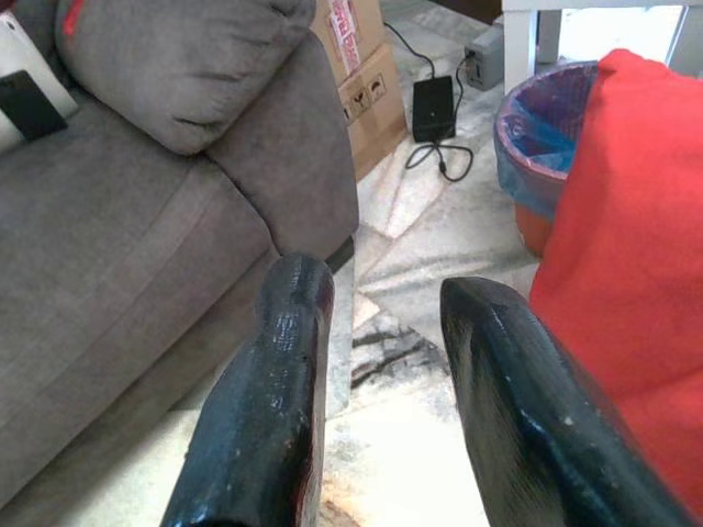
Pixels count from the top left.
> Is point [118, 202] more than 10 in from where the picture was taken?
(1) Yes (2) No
1
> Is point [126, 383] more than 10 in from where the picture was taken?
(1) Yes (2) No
1
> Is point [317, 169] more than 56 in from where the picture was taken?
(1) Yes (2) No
2
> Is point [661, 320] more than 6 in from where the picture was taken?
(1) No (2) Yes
2
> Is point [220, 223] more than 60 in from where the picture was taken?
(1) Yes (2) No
2
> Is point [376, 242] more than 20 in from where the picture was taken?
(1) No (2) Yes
2
